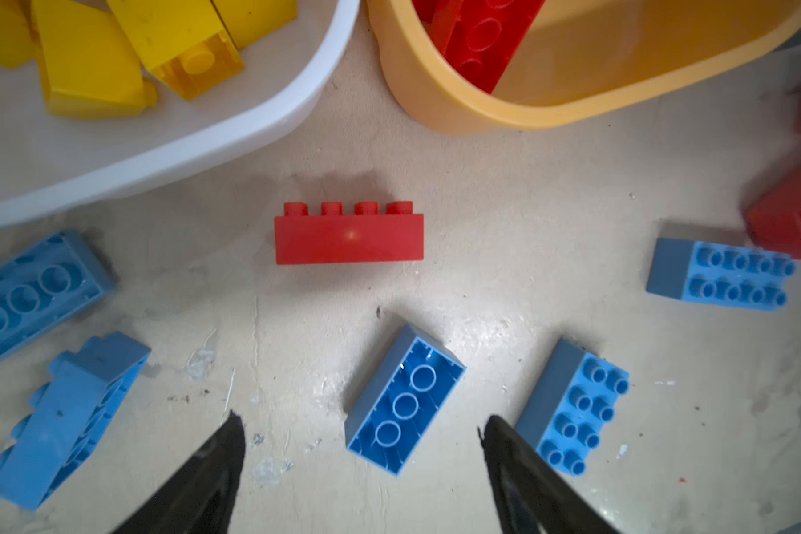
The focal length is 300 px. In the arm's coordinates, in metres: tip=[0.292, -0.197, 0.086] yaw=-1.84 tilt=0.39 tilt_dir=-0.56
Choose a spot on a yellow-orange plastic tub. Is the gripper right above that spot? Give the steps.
Yellow-orange plastic tub: at (604, 54)
Where the gripper would land: (352, 344)
Error right in the picture ≈ 0.130 m
Error up in the picture ≈ 0.143 m
Picture right, in the arm's axes = (cos(yaw), sin(yaw)) = (cos(-1.84), sin(-1.84)) = (-0.266, -0.964)
Picture up, in the arm's axes = (-sin(yaw), cos(yaw)) = (0.964, -0.266)
Move = error right · picture right + error up · picture up = 0.130 · (-0.266, -0.964) + 0.143 · (0.964, -0.266) = (0.103, -0.163) m
New position = tip + move = (0.292, -0.197) + (0.103, -0.163) = (0.395, -0.360) m
Length of the move = √(0.103² + (-0.163)²) = 0.193 m
Lined up (within 0.02 m)? 0.193 ≥ 0.02, so no
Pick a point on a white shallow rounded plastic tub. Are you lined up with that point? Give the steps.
White shallow rounded plastic tub: at (38, 163)
Where the gripper would land: (352, 344)
Error right in the picture ≈ -0.143 m
Error up in the picture ≈ 0.087 m
Picture right, in the arm's axes = (cos(yaw), sin(yaw)) = (cos(-1.84), sin(-1.84)) = (-0.266, -0.964)
Picture up, in the arm's axes = (-sin(yaw), cos(yaw)) = (0.964, -0.266)
Move = error right · picture right + error up · picture up = -0.143 · (-0.266, -0.964) + 0.087 · (0.964, -0.266) = (0.122, 0.115) m
New position = tip + move = (0.292, -0.197) + (0.122, 0.115) = (0.414, -0.082) m
Length of the move = √(0.122² + 0.115²) = 0.168 m
Lined up (within 0.02 m)? 0.168 ≥ 0.02, so no
